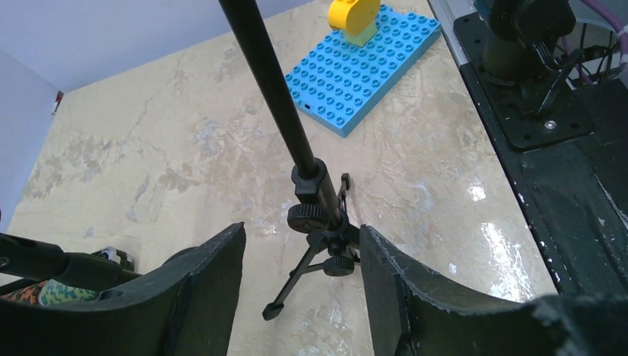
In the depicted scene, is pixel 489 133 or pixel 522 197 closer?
pixel 522 197

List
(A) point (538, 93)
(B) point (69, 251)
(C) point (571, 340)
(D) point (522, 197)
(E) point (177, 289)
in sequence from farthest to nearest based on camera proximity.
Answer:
(B) point (69, 251) > (A) point (538, 93) > (D) point (522, 197) > (E) point (177, 289) > (C) point (571, 340)

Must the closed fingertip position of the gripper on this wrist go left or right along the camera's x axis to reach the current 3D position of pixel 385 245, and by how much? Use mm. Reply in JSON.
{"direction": "right", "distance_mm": 32}

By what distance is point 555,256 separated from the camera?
25.8cm

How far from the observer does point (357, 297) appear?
0.965 ft

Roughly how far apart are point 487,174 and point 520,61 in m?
0.110

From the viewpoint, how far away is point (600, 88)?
304mm

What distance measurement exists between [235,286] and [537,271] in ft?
0.828

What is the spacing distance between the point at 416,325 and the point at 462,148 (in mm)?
297

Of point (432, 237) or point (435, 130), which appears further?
point (435, 130)

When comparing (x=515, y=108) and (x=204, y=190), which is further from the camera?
(x=204, y=190)

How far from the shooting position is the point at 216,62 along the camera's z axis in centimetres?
53.3

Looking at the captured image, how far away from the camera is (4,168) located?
543mm

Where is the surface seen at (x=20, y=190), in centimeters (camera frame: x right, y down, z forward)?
(-52.1, 1.7, 54.9)

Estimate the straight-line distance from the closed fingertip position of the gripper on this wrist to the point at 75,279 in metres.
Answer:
0.187

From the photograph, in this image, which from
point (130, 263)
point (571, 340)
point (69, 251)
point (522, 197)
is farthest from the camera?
point (69, 251)

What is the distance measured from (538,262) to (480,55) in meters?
0.233

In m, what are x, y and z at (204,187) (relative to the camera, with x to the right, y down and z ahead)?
(-0.149, 0.009, 0.413)

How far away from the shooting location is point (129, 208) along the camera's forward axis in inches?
17.25

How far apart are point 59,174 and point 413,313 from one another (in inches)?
25.34

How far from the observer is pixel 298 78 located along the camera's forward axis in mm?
426

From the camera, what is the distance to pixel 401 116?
372mm

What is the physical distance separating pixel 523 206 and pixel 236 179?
1.025 ft

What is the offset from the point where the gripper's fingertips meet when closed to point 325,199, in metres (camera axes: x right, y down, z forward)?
(0.011, -0.014, 0.018)

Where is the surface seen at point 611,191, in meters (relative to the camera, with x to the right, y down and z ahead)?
(0.245, 0.009, 0.263)

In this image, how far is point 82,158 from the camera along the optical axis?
52.5 centimetres

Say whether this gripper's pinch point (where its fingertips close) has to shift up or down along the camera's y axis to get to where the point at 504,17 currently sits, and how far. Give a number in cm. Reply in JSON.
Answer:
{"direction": "up", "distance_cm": 15.5}
